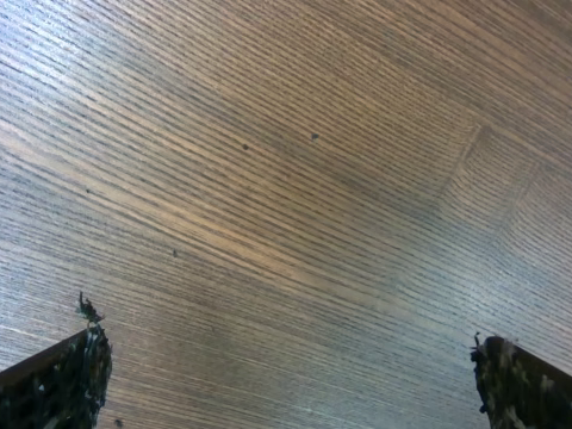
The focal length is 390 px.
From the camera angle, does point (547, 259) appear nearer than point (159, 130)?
No

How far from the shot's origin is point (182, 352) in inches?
6.33

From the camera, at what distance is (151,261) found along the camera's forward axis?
0.496 ft

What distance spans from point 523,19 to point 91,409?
0.666 feet

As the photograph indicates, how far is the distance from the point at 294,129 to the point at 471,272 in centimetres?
10.6

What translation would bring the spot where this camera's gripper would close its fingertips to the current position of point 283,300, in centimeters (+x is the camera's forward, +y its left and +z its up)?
(6.9, 0.4, -0.3)

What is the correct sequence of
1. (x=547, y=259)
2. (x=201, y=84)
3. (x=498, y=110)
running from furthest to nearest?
1. (x=547, y=259)
2. (x=498, y=110)
3. (x=201, y=84)

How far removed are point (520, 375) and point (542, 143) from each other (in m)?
0.132

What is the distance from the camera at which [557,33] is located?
161 millimetres

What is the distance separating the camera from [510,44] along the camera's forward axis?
0.518 ft

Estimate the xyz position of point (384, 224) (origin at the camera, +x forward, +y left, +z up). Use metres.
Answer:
(0.165, -0.042, -0.004)

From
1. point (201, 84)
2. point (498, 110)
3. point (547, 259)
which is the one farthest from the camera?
point (547, 259)

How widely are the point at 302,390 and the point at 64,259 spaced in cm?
11.3

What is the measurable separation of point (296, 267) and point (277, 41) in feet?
0.290

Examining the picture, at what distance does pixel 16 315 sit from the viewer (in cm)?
14.7

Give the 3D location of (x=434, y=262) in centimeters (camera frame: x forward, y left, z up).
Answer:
(17.3, -6.7, -2.2)

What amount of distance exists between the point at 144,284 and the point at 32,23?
0.318ft

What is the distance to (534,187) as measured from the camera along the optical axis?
174 mm

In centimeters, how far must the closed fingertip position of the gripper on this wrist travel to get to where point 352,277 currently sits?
7.7

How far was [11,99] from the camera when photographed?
132mm

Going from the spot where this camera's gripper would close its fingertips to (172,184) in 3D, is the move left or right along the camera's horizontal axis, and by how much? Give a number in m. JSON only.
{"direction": "left", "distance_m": 0.045}

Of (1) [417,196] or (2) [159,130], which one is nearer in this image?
(2) [159,130]

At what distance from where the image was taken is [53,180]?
0.458 feet

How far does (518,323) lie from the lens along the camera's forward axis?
0.617 feet

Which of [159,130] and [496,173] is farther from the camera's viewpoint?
[496,173]

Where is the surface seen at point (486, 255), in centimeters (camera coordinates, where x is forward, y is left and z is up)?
(17.7, -9.4, -1.9)

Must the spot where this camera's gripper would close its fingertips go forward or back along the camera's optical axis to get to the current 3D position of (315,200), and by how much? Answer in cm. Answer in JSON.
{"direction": "forward", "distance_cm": 6.2}
